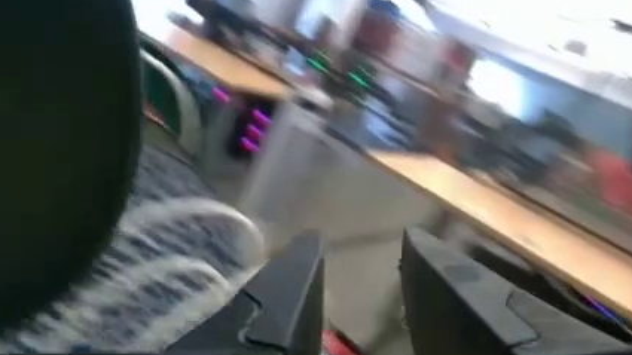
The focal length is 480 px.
Estimate the camera's range to the spot at x=250, y=155. [centimetres] Number only.

366

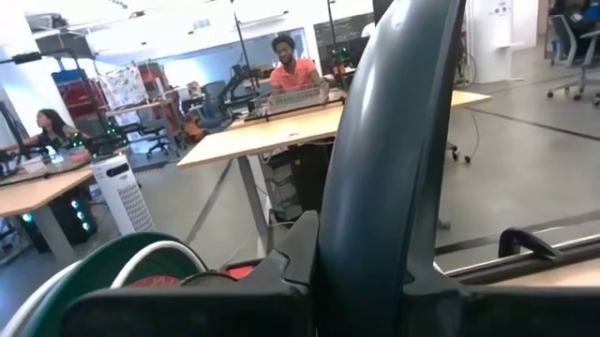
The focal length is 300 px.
Estimate the camera's range to the spot at x=532, y=282. [centimetres] Number only.

41

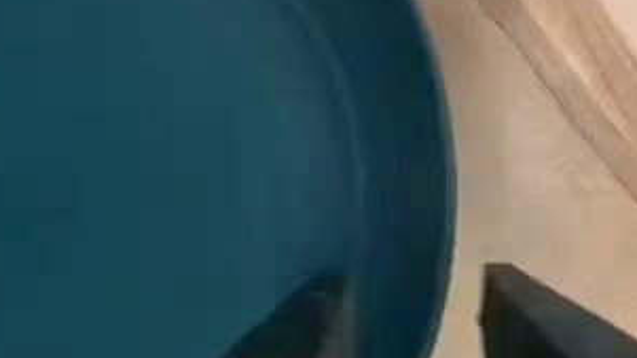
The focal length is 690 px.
Estimate the camera's range to the spot at x=125, y=352. [centimetres] Number only.

17

